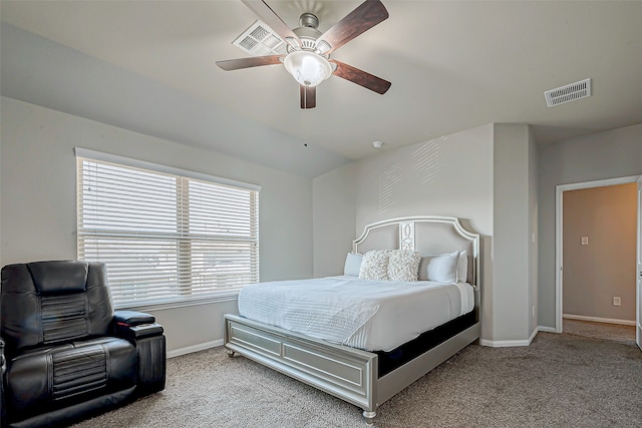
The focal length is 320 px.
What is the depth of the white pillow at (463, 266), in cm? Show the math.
Endpoints: (462, 251), (462, 282)
Physical size ≈ 37.3 cm
Apparent size = 282 - 251 = 31 px
Depth = focal length × physical size / apparent size = 320 × 37.3 / 31 = 385.0 cm
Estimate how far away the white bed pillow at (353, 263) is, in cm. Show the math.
Endpoints: (355, 253), (351, 276)
Physical size ≈ 34.0 cm
Apparent size = √((355 - 351)² + (276 - 253)²) = 23 px
Depth = focal length × physical size / apparent size = 320 × 34.0 / 23 = 473.0 cm
